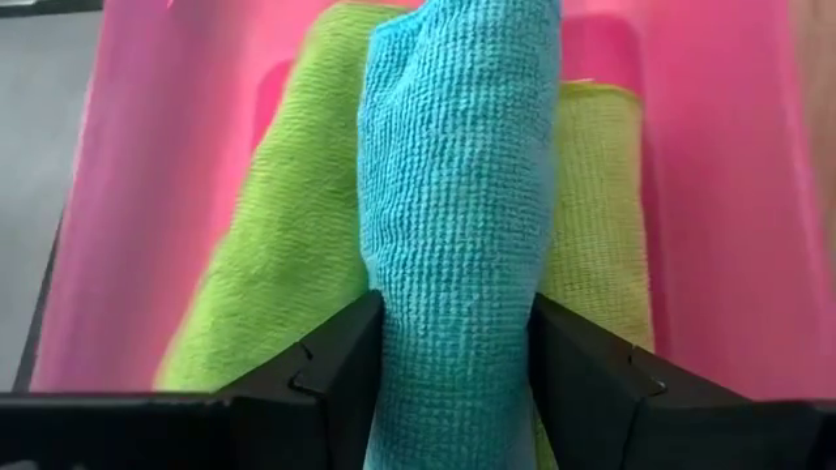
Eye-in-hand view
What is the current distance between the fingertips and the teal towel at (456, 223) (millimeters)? 29
